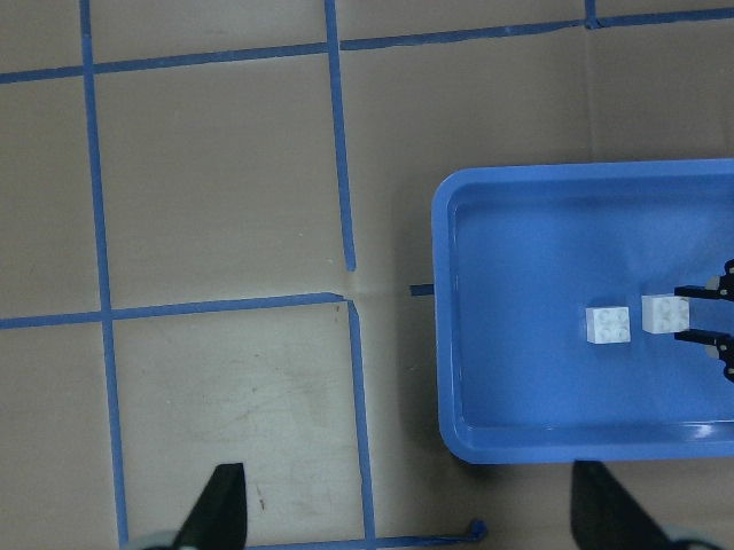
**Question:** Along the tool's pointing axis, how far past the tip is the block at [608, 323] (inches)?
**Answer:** ~12.7 inches

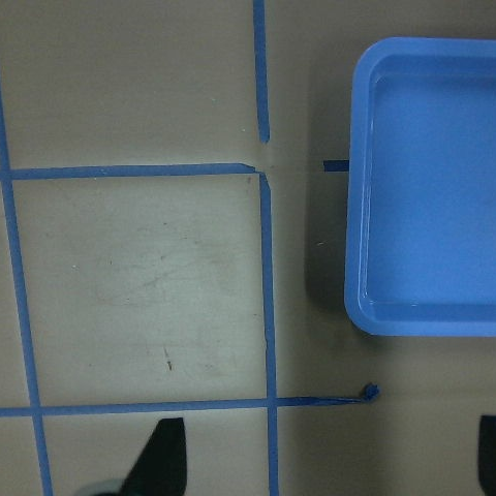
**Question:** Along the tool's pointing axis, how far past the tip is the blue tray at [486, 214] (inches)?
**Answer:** ~12.5 inches

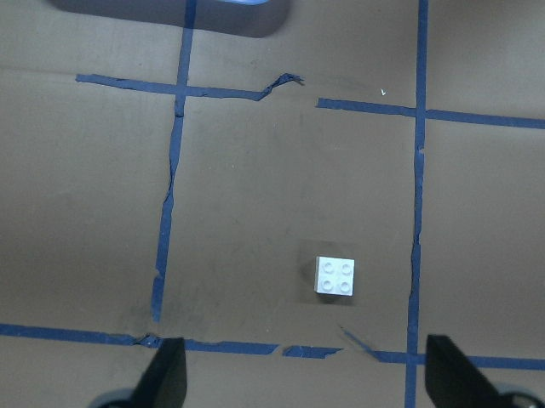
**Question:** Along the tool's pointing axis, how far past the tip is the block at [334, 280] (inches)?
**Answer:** ~7.5 inches

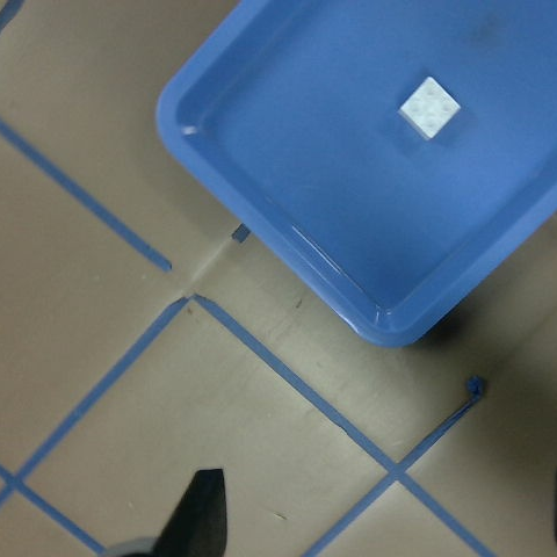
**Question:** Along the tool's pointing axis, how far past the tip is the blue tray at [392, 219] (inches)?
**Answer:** ~11.2 inches

